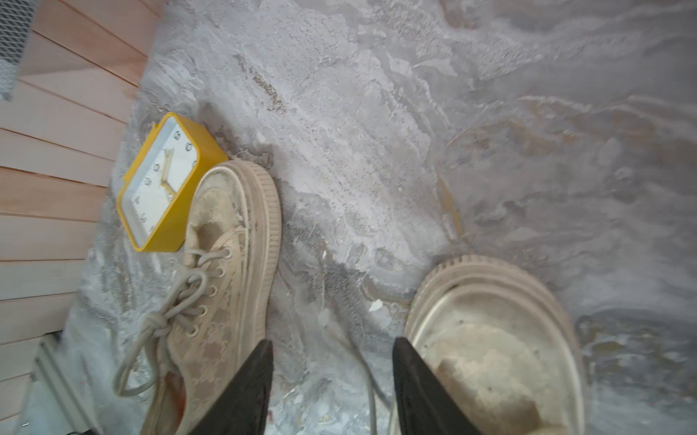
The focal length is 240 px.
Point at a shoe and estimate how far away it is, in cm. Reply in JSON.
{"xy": [199, 337], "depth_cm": 19.0}
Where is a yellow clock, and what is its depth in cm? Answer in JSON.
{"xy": [180, 151], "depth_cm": 28.5}
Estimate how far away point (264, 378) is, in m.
0.083
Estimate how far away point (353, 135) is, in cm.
23.2
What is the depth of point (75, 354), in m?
0.405
